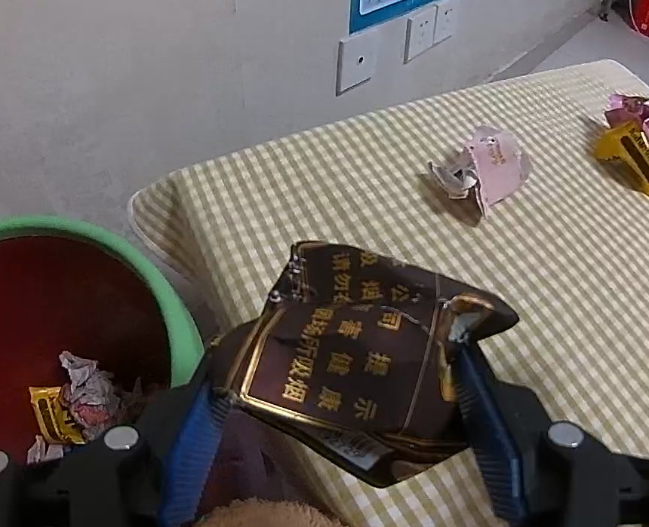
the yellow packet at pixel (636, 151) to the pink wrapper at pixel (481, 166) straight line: 15.4 cm
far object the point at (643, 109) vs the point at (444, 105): The point at (444, 105)
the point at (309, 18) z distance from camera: 53.3 cm
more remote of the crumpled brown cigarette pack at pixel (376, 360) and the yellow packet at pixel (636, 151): The yellow packet
